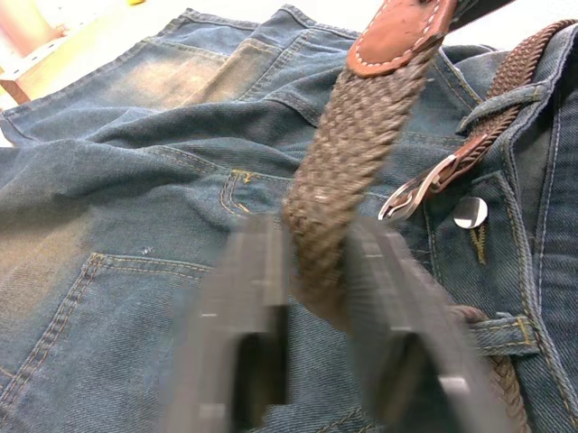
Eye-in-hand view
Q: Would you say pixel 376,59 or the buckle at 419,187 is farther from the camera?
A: the buckle at 419,187
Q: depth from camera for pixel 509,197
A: 16.4 cm
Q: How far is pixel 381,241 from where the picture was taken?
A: 8.4 cm
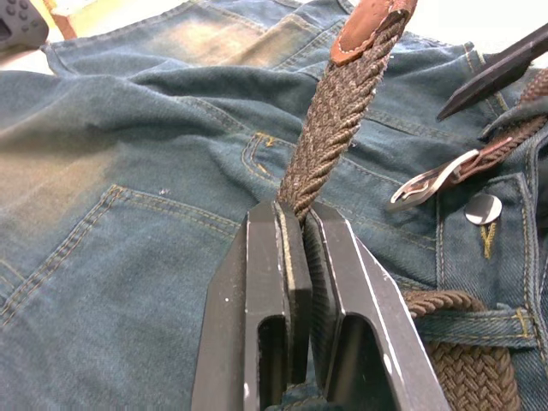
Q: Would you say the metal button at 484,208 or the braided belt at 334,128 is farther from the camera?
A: the metal button
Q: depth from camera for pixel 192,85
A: 30.3 cm
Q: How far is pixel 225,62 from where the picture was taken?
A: 34.6 cm
